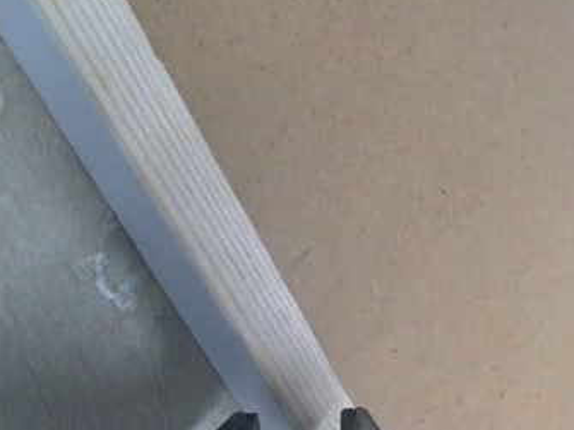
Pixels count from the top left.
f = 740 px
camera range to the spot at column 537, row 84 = 22 cm
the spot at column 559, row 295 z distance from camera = 23 cm
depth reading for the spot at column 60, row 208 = 14 cm
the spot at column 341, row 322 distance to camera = 17 cm
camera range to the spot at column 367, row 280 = 18 cm
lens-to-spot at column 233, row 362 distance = 16 cm
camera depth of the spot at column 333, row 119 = 17 cm
